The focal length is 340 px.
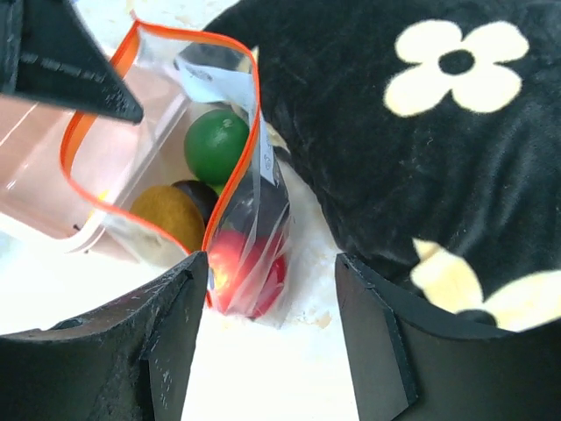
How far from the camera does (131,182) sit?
1.026ft

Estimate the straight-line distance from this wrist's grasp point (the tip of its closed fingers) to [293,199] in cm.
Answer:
30.5

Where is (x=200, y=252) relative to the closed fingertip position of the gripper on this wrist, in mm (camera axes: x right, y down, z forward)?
(-31, -3, 1)

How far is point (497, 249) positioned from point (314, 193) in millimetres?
244

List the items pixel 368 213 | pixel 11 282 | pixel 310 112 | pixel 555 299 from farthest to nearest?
pixel 11 282
pixel 310 112
pixel 368 213
pixel 555 299

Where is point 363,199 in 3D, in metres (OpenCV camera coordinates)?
(0.075, -0.013, 0.312)

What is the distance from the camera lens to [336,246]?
423mm

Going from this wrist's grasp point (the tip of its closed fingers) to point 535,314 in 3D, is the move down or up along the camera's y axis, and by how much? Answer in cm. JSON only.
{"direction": "down", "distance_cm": 4.9}

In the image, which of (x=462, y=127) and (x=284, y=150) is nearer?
(x=462, y=127)

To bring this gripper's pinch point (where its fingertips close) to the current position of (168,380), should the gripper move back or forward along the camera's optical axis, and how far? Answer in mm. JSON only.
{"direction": "back", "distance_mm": 54}

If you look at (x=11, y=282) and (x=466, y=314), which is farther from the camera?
(x=11, y=282)

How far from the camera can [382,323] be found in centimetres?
8.7

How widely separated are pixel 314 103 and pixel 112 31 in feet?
1.556

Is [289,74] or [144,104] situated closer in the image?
[289,74]

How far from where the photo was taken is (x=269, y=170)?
257 mm

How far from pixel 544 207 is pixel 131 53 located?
1.001ft

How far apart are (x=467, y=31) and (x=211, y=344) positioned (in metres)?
0.388

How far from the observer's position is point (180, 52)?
10.07 inches

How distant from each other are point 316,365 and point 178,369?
0.301 meters

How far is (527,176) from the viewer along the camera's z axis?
0.232 m

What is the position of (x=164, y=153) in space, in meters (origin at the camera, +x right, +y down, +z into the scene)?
(-0.114, -0.059, 0.338)

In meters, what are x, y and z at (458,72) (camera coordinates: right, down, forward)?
(0.135, -0.107, 0.258)

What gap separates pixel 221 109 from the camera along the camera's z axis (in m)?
0.308

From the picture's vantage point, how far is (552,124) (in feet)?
0.766

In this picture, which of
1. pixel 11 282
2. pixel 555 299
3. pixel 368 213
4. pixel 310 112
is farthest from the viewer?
pixel 11 282

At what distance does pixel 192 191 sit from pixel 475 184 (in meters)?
0.218

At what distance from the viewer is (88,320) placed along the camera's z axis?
8.0 cm
